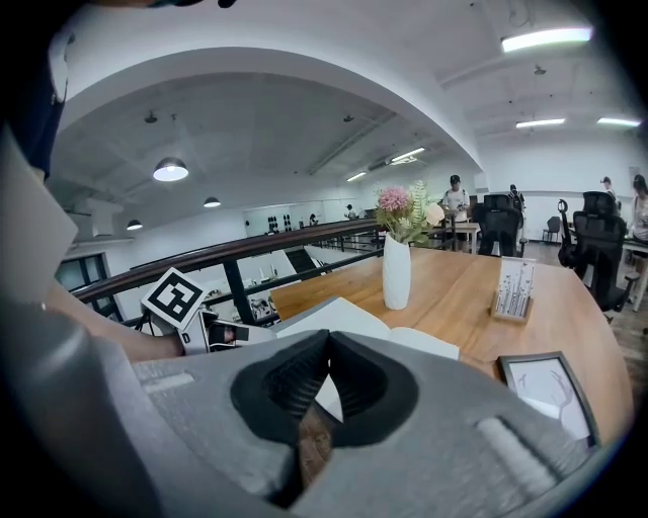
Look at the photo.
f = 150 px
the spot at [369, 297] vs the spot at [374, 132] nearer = The spot at [369, 297]
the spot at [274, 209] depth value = 5.03 metres
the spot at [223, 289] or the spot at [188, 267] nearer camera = The spot at [188, 267]
